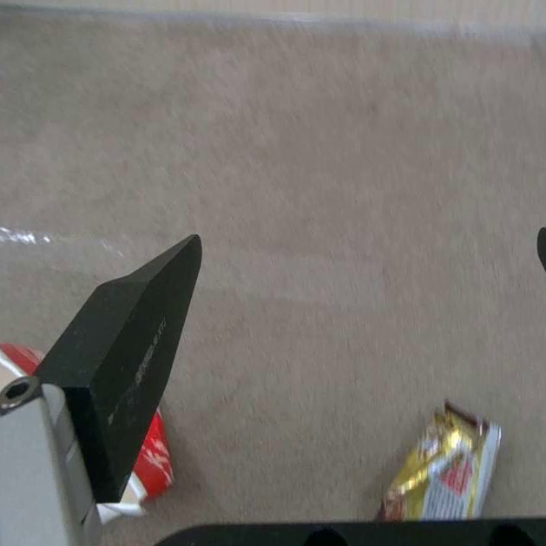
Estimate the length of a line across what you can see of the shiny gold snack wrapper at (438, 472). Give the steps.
Real size ≈ 6.3 cm
Edges: (406, 457), (486, 494)
Size in pixels = √((486 - 406)² + (494 - 457)²) = 88 px
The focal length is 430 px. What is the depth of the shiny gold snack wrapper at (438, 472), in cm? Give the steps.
Depth = focal length · real size / size in pixels = 430 · 6.3 / 88 = 30.8 cm
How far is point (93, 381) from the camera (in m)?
0.076
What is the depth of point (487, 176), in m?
0.526
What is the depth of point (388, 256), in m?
0.457
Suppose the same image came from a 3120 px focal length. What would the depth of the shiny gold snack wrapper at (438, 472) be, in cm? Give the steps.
Depth = focal length · real size / size in pixels = 3120 · 6.3 / 88 = 223.4 cm
